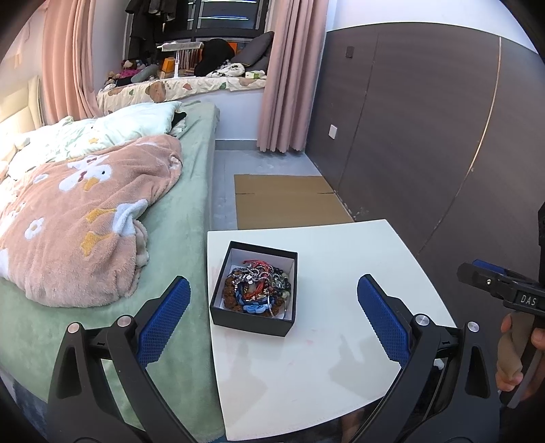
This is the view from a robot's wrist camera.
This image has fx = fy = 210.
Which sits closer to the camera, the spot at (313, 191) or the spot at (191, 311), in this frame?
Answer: The spot at (191, 311)
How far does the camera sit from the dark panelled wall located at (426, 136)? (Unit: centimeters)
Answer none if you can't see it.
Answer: 65 cm
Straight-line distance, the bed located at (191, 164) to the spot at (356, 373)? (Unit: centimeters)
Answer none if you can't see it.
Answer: 68 cm
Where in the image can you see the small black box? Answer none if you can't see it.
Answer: (254, 319)
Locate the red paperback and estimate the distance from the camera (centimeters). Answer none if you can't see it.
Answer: none
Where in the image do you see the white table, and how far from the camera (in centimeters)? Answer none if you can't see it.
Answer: (341, 259), 40 cm
